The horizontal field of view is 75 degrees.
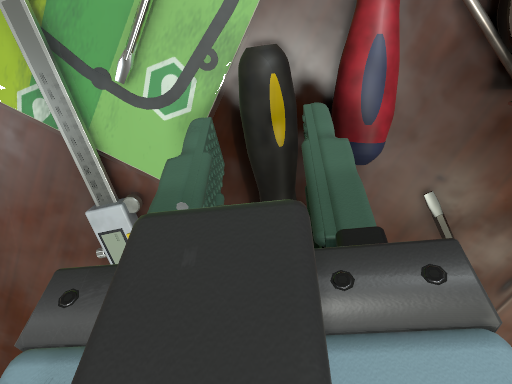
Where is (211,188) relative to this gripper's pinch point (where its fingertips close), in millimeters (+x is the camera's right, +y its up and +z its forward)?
(-20, -25, -22)

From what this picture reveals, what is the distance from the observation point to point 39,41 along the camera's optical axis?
0.623ft

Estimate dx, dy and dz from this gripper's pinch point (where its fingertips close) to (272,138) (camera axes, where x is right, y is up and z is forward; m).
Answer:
(0.007, 0.003, 0.024)

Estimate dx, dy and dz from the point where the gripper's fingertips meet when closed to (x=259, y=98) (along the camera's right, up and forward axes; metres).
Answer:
(-0.001, 0.022, 0.016)

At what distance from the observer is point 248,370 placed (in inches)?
1.47

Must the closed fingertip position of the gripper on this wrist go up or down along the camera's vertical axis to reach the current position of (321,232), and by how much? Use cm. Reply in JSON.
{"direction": "down", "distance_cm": 3.7}

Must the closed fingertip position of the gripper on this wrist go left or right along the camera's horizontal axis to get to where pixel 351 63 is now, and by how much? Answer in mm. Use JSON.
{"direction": "right", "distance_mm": 46}

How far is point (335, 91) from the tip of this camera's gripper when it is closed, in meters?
0.057

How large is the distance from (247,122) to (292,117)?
0.025 m

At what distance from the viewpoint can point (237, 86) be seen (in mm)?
200

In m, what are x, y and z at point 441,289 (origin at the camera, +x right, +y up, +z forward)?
(0.035, -0.019, 0.063)

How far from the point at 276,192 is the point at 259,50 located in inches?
3.09

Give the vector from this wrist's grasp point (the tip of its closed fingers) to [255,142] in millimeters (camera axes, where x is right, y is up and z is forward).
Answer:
(-3, 1, 28)

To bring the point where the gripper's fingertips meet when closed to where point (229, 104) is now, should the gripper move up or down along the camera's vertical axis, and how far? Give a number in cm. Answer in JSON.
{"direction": "up", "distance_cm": 2.8}

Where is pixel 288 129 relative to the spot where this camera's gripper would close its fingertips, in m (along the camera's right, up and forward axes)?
(0.015, 0.008, 0.025)

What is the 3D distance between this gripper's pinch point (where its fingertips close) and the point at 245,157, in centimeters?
6.2

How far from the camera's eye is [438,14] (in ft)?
0.586

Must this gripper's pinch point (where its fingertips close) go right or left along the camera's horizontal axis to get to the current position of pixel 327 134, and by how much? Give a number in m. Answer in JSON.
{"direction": "right", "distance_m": 0.024}

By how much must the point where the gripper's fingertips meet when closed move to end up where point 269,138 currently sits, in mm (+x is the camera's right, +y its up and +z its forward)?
(5, 3, 24)

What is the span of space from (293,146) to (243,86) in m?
0.043
